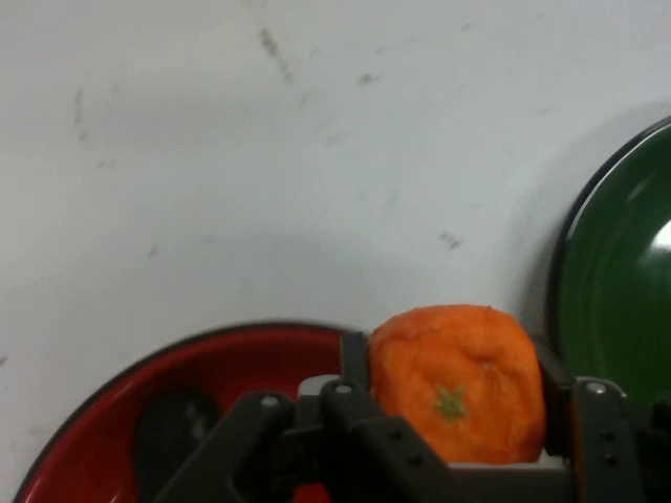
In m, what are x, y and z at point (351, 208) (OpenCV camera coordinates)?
(0.008, -0.022, 0.326)

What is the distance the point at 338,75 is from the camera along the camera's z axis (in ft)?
1.139

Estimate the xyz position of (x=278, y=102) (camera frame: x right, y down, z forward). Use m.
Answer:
(-0.032, -0.081, 0.347)

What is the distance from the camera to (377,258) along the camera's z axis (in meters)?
0.318

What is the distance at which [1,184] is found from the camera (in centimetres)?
35.1

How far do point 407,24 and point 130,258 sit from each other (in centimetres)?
19.5

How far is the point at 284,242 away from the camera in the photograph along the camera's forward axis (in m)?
0.325

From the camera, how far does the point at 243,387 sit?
0.952 ft

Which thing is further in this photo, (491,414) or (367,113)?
(367,113)

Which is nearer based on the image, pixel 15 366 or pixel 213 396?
pixel 213 396

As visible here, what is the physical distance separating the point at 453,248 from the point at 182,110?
0.545 feet

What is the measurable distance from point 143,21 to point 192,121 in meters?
0.073

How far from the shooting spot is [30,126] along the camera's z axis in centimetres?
35.9

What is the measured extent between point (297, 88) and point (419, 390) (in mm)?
236

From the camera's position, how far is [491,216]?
317 millimetres

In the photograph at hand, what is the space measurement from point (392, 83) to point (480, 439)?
23.9 centimetres

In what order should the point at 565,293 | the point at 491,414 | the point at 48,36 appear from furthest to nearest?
the point at 48,36 → the point at 565,293 → the point at 491,414

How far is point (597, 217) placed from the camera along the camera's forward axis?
0.953ft

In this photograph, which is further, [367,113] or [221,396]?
[367,113]

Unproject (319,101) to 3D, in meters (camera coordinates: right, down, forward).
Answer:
(-0.009, -0.081, 0.345)

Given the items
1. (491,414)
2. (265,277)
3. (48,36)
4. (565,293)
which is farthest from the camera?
(48,36)

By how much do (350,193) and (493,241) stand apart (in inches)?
2.99

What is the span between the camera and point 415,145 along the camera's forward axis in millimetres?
332
